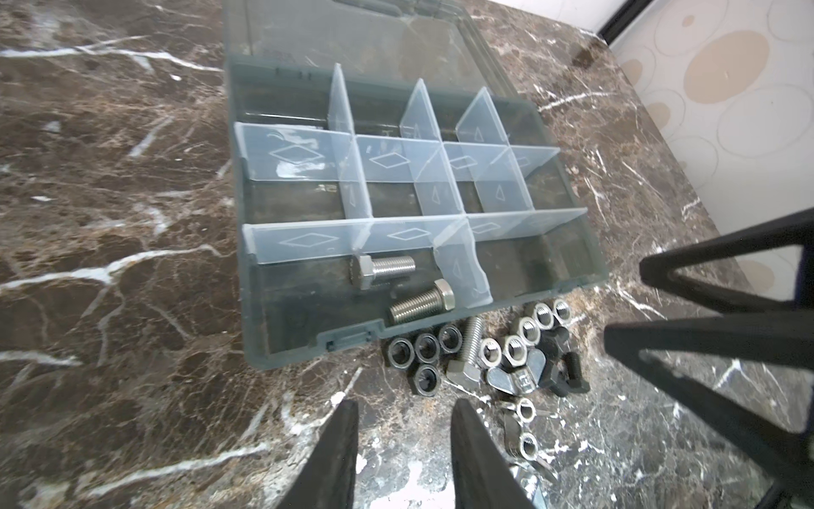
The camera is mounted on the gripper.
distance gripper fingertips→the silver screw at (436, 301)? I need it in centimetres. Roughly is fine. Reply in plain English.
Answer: The Euclidean distance from the gripper fingertips to the silver screw at (436, 301) is 13 centimeters.
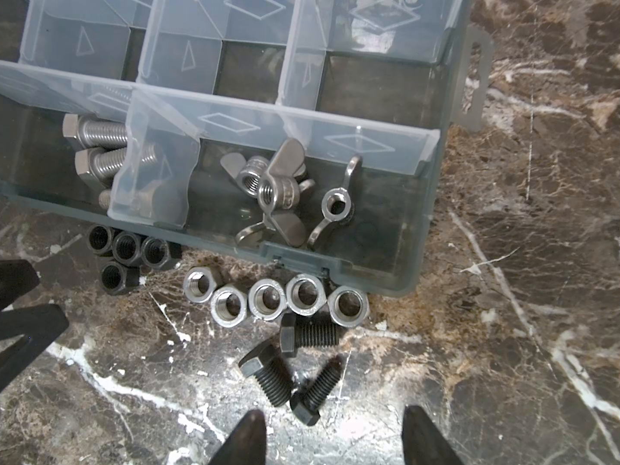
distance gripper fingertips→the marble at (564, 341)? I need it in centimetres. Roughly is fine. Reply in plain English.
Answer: The Euclidean distance from the gripper fingertips to the marble at (564, 341) is 15 centimeters.
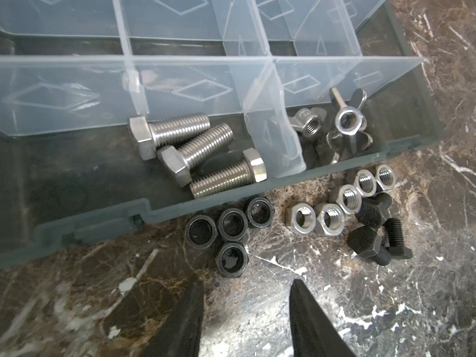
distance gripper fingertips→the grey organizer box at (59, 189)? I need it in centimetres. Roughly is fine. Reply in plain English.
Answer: The Euclidean distance from the gripper fingertips to the grey organizer box at (59, 189) is 12 centimeters.
